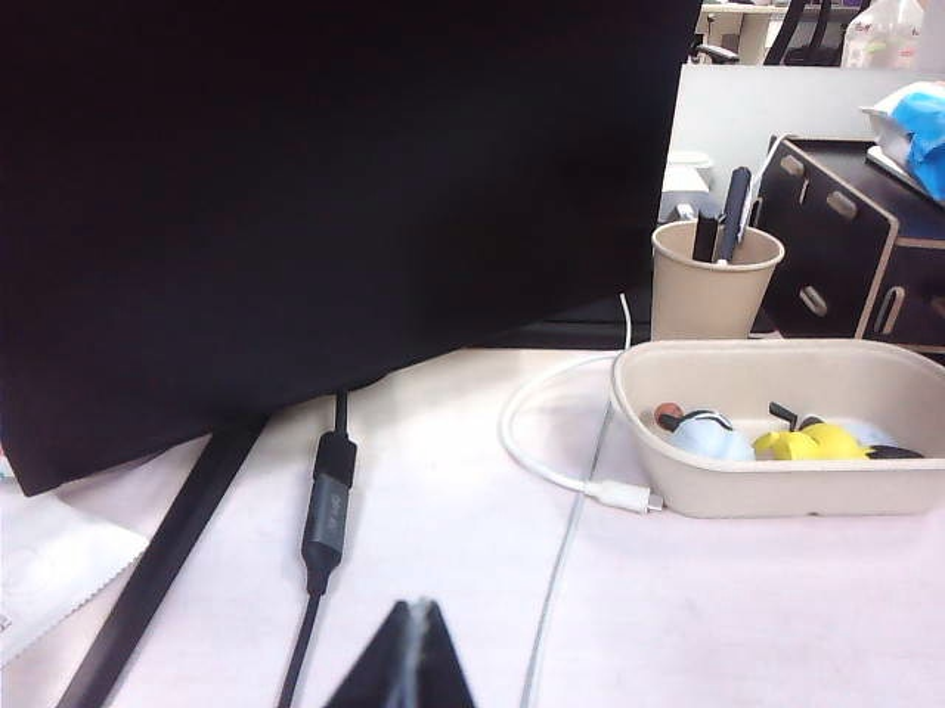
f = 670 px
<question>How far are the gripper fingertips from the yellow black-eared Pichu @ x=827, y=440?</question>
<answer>31 centimeters</answer>
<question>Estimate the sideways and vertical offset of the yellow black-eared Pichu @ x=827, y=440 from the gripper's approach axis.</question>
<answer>right 18 centimeters and down 13 centimeters</answer>
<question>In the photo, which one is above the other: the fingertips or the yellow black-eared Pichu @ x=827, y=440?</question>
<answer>the yellow black-eared Pichu @ x=827, y=440</answer>
